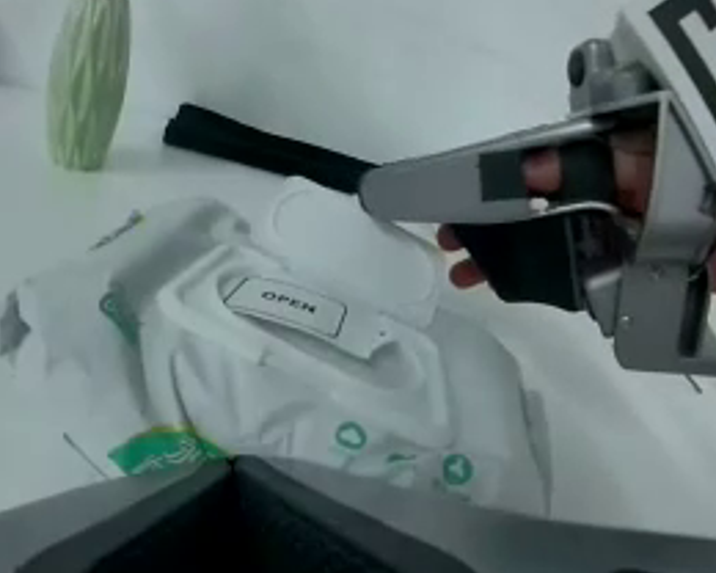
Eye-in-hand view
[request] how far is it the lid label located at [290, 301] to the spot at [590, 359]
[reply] 29.1 centimetres
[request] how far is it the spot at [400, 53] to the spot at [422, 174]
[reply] 39.6 centimetres
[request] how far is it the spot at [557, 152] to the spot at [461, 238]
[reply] 7.3 centimetres
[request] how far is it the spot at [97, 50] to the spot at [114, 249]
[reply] 17.5 centimetres
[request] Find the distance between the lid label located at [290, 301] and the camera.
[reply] 14.1 centimetres
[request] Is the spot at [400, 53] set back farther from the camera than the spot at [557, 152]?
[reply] Yep
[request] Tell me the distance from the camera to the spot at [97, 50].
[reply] 20.3 centimetres
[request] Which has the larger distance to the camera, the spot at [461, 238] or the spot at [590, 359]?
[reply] The spot at [590, 359]
